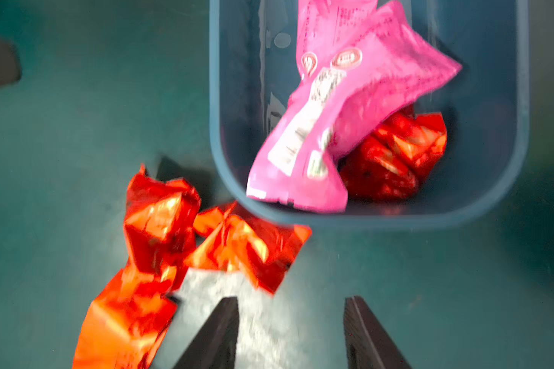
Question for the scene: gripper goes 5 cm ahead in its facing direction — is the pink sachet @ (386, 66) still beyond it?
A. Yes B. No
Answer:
A.
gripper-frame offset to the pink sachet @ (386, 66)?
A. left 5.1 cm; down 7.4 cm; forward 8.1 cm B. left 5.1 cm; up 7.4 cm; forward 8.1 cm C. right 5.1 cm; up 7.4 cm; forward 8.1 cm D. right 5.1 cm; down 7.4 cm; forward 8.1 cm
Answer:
C.
